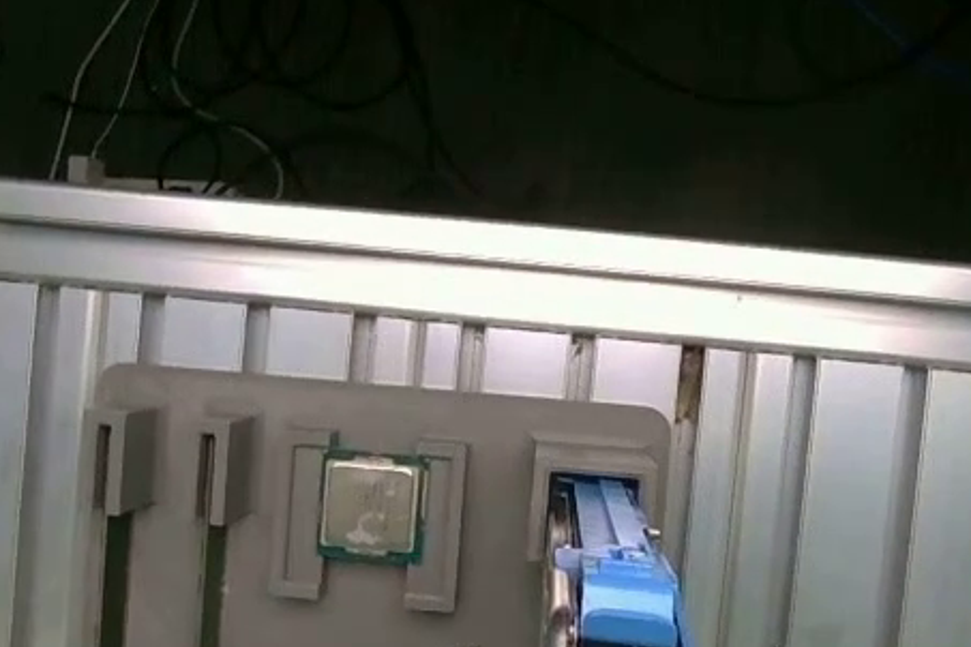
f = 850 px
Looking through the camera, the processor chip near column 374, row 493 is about twenty-nine centimetres away.
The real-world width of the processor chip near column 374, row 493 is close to three centimetres.
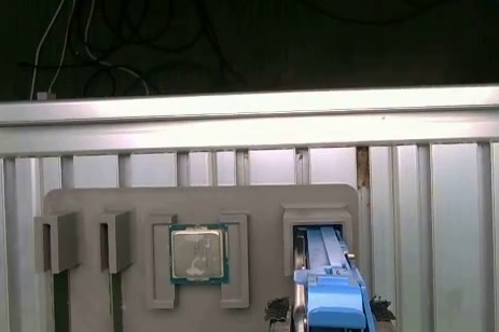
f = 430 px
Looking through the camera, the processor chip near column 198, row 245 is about twenty-six centimetres away.
